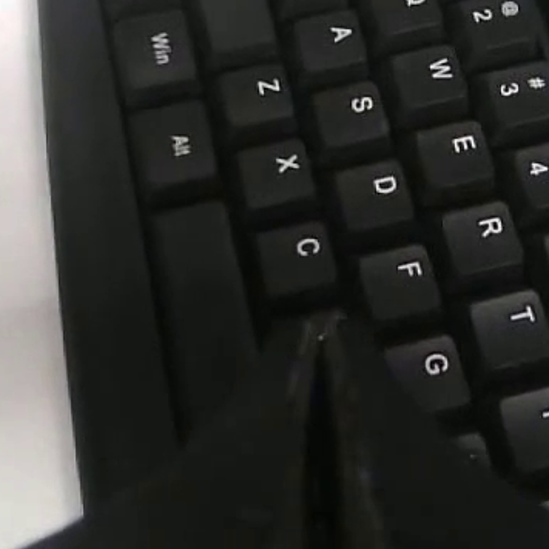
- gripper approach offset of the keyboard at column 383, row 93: 2.5 inches
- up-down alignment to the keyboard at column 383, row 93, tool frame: 1.5 inches up
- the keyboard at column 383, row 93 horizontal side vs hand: right
